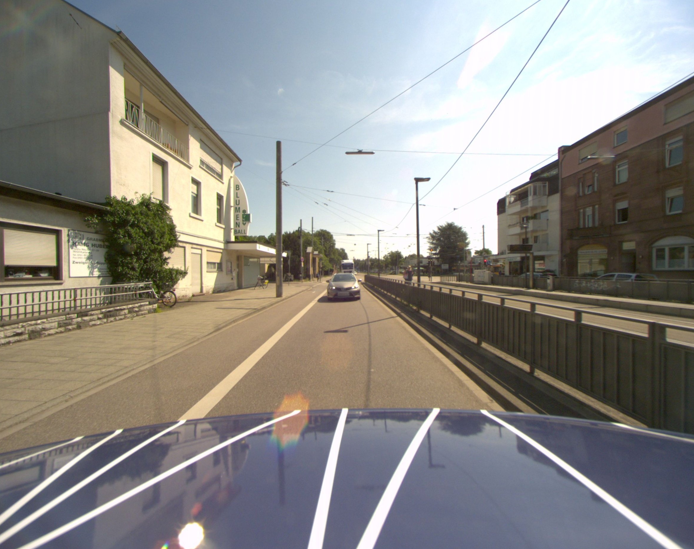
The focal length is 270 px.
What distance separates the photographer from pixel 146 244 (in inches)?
417

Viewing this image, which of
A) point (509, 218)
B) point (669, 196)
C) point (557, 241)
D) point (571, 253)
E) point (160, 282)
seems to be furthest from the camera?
point (509, 218)

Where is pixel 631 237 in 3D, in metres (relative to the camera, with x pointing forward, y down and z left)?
(22.33, -2.99, -23.28)

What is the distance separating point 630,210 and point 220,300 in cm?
3200

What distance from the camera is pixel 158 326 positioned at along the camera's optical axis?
7787mm

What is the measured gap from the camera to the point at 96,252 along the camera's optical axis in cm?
901

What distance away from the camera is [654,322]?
911cm

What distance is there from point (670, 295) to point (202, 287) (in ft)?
74.3

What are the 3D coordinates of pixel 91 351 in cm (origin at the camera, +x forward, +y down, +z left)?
(558, 159, 531)

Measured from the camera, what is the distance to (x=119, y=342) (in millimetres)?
6211

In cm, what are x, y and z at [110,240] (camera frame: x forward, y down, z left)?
(907, -114, 801)

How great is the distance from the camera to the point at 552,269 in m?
31.0

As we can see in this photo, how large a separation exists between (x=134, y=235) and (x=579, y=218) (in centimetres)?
3608

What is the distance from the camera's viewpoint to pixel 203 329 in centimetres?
768

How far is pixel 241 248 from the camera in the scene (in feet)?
60.8

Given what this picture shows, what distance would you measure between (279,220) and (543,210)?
32.5 m

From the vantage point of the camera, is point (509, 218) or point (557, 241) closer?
point (557, 241)

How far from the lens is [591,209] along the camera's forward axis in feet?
85.9

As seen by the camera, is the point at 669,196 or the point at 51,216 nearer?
the point at 51,216

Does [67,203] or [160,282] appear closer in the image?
[67,203]

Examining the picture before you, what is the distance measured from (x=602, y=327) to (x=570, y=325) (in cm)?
75

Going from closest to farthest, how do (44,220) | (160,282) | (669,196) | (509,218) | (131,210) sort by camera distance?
(44,220)
(131,210)
(160,282)
(669,196)
(509,218)

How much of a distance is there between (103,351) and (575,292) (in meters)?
21.6
